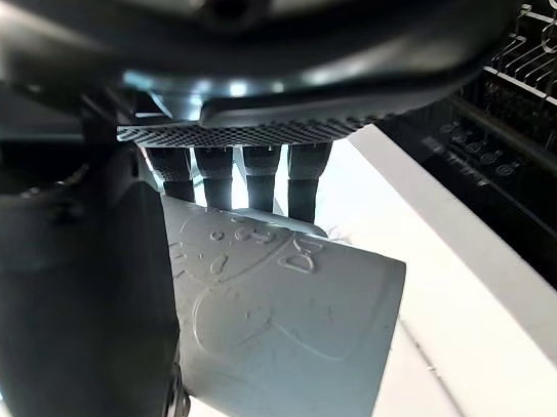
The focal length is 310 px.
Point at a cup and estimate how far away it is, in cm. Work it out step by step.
Location: (290, 330)
Edges: (232, 416), (294, 229)
Apparent size = √((294 − 232)² + (416 − 229)²) = 197 px
Actual size ≈ 5.8 cm
Depth = focal length × actual size / apparent size = 310 × 5.8 / 197 = 9.1 cm
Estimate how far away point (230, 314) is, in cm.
8.8
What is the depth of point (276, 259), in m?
0.096
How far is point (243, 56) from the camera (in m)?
0.043
